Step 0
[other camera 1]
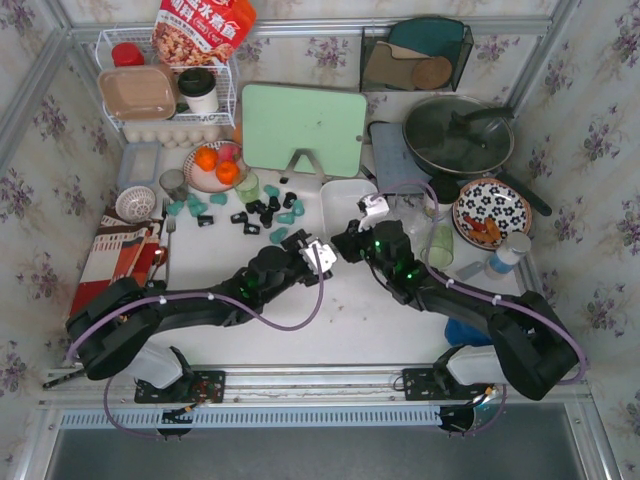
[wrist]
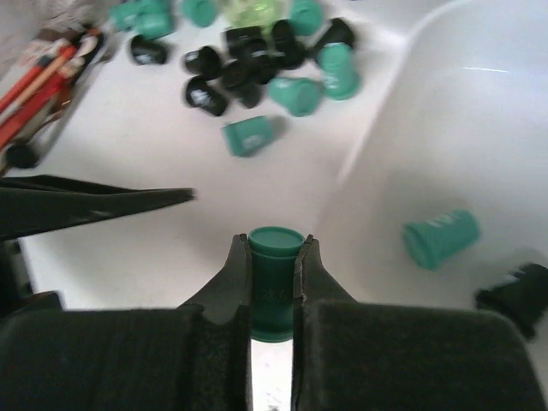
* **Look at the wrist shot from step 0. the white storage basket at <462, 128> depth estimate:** 26.6 cm
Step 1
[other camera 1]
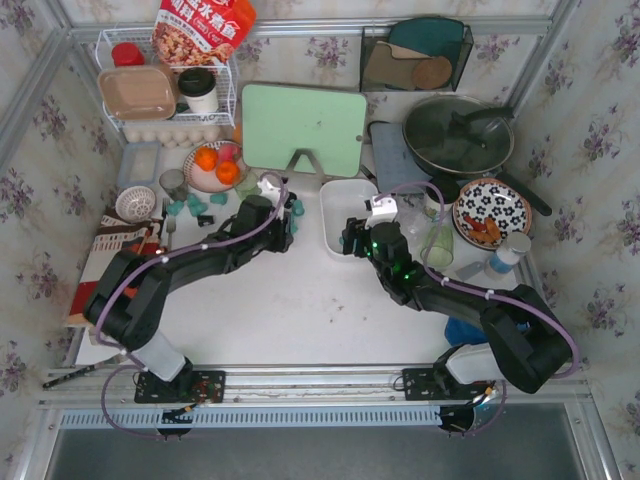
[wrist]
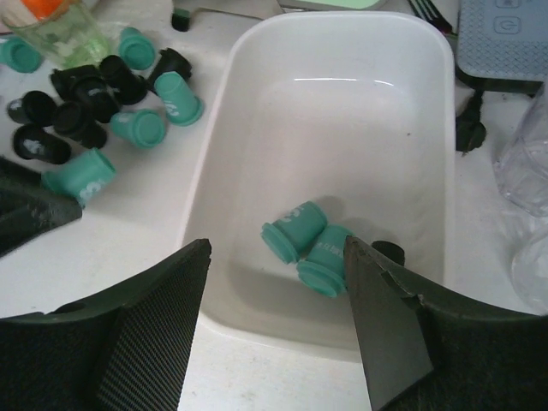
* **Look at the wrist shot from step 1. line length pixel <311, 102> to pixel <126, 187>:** 18.7 cm
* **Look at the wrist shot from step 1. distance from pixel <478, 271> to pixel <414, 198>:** 6.7 cm
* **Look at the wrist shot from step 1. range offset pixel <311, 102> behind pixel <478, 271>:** 6.7 cm
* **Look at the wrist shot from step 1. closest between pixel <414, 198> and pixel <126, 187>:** pixel <414, 198>
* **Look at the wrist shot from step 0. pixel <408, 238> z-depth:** 23.4 cm
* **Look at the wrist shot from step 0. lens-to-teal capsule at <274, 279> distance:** 12.1 cm
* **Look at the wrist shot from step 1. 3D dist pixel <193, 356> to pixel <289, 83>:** 24.5 cm
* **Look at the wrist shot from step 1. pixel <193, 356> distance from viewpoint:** 24.7 cm
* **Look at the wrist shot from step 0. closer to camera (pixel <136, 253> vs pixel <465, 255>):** pixel <465, 255>
